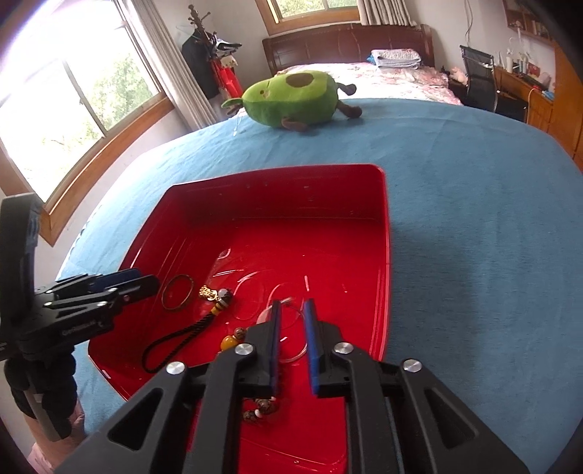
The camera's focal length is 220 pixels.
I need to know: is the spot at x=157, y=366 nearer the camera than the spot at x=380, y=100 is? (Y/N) Y
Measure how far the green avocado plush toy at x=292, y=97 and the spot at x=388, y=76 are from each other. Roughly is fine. 1.71 meters
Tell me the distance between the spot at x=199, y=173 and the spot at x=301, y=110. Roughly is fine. 0.22 meters
